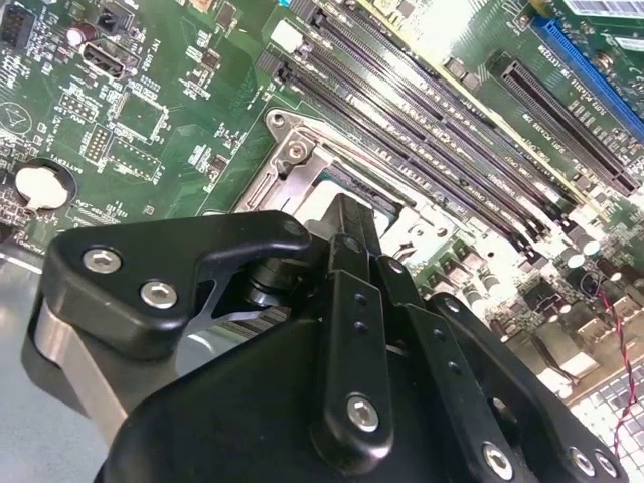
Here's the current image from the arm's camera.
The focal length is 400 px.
Distance of the surface at (32, 68) relative to the surface at (492, 45)? Tell me briefly. Estimated: 6.9in.
Determine the distance from the surface at (393, 323) to the surface at (458, 381). Tell me briefly. approx 1.0in
What's the distance to the surface at (492, 45) from the camera position? Answer in a sentence. I'd say 6.0in.
